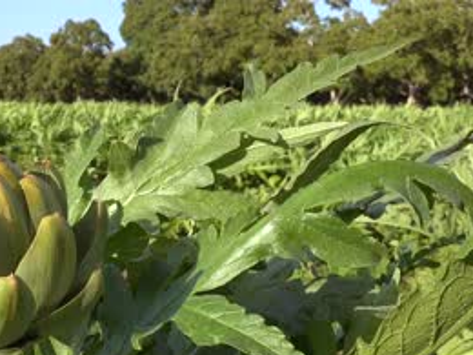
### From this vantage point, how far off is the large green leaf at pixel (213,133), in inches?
31.2 inches

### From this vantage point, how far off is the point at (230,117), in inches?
31.1 inches

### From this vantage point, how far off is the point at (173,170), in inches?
31.4 inches

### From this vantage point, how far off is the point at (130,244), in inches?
30.2 inches

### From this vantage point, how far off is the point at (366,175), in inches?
28.6 inches

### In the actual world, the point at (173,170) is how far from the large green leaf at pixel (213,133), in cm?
2.9 centimetres

